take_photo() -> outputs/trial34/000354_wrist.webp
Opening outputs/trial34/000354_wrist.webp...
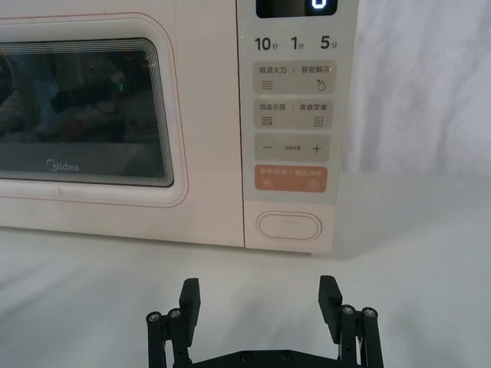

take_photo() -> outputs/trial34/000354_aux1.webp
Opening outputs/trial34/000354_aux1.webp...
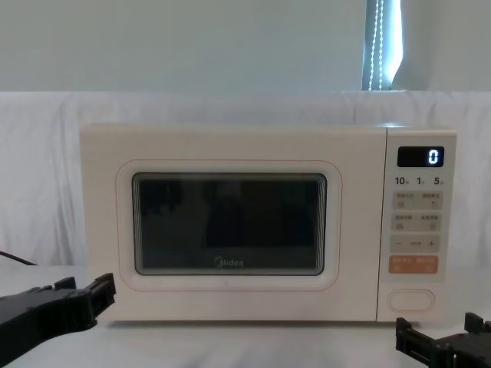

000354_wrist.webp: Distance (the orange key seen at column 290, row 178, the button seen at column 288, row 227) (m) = 0.047
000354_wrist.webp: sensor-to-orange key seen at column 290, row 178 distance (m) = 0.249
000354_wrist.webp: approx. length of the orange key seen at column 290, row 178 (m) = 0.059
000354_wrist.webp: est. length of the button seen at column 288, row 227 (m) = 0.057
